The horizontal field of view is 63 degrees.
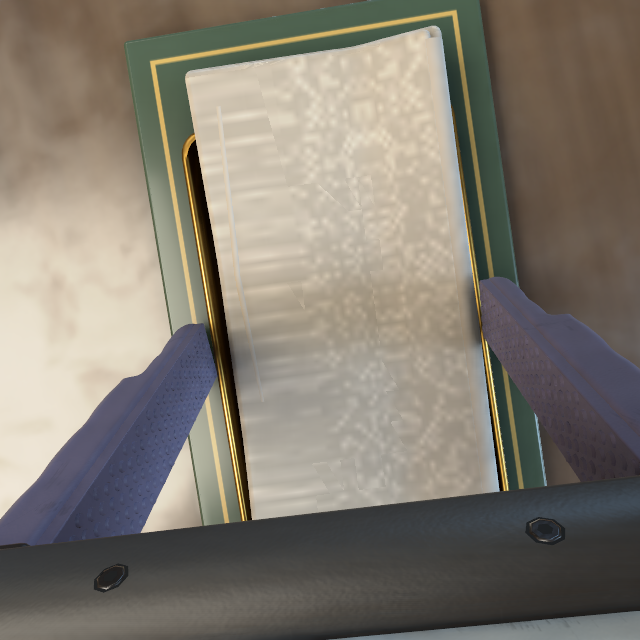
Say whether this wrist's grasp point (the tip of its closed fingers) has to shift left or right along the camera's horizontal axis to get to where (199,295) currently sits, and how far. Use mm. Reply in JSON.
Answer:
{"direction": "left", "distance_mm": 60}

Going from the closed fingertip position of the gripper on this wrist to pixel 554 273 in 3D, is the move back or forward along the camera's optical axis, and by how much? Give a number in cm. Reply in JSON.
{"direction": "forward", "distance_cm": 2.0}

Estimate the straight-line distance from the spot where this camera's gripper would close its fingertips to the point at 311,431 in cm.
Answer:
4.3

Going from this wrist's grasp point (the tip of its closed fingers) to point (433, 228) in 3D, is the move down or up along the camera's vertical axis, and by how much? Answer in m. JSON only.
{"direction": "up", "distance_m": 0.039}

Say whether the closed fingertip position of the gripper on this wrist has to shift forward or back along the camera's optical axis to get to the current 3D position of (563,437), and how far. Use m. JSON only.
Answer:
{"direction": "back", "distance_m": 0.078}

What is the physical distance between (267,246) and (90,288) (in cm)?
8.7

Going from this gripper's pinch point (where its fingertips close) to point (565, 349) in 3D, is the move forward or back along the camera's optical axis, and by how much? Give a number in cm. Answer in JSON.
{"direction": "back", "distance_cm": 7.5}

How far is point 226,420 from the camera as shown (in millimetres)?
213

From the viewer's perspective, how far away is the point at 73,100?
0.754ft

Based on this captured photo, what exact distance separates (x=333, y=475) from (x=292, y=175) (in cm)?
11.8

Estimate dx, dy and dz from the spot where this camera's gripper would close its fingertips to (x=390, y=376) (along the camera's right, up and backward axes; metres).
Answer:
(0.019, -0.019, 0.000)

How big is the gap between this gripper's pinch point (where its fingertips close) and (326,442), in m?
0.04

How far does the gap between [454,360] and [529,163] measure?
9.5cm

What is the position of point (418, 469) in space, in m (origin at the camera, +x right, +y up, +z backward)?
(0.039, -0.059, -0.205)

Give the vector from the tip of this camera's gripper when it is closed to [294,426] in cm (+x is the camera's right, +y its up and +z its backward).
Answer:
(-1.9, -3.9, -0.1)

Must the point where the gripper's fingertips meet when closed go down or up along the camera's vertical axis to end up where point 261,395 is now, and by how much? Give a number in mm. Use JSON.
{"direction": "down", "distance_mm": 26}

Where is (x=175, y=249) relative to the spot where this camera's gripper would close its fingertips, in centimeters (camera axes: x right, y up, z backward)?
(-7.0, 3.4, -1.4)

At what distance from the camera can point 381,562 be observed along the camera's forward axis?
0.07 m

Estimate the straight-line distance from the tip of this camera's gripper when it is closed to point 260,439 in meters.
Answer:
0.06

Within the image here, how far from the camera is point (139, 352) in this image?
23.4 cm
